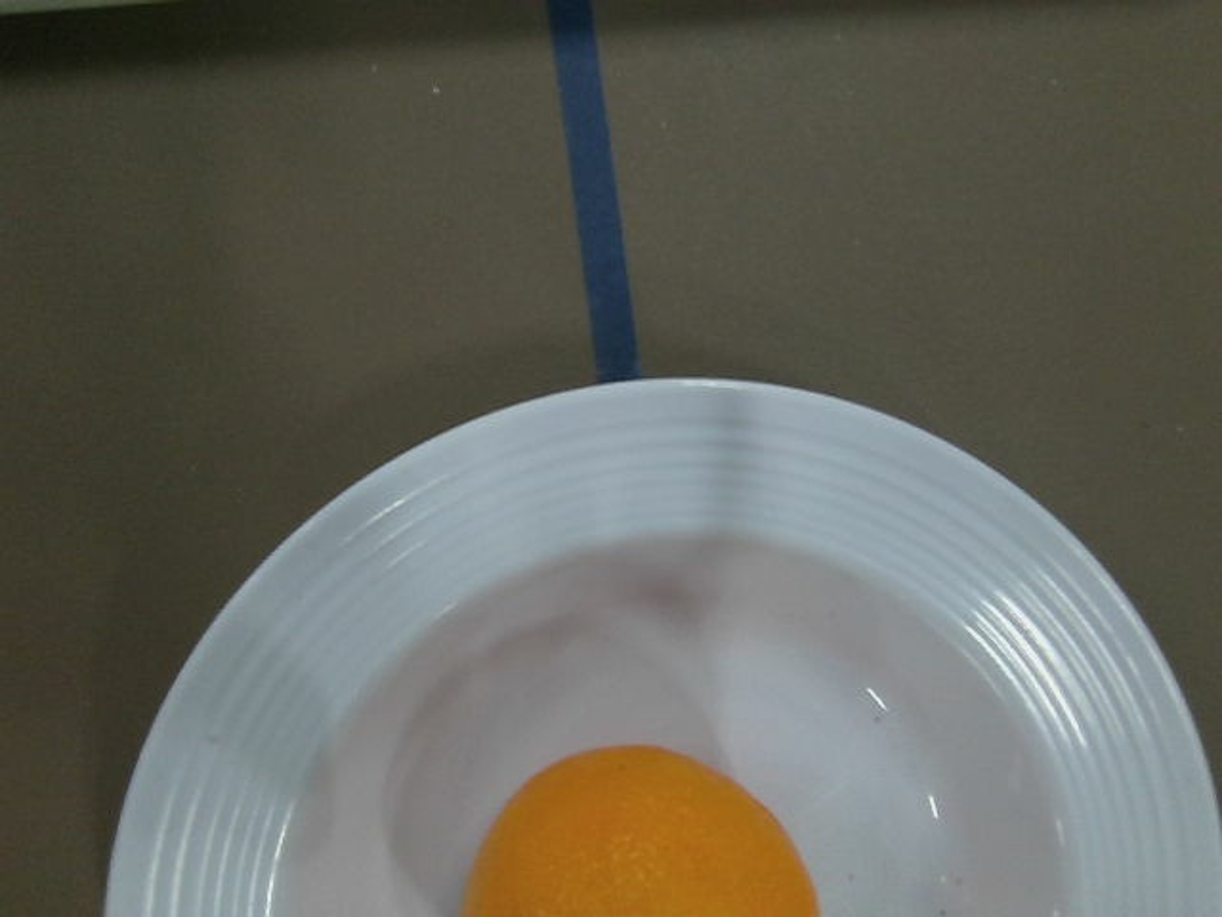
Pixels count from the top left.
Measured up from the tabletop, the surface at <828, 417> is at three centimetres.
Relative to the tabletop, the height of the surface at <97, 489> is zero centimetres.
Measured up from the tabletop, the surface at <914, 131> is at zero centimetres.
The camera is twenty centimetres above the tabletop.
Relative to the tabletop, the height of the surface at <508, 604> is two centimetres.
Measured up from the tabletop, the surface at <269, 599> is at three centimetres.
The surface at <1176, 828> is three centimetres above the tabletop.
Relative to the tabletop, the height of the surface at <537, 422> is three centimetres.
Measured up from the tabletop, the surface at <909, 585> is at three centimetres.
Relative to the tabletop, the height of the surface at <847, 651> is two centimetres.
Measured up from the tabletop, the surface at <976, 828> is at two centimetres.
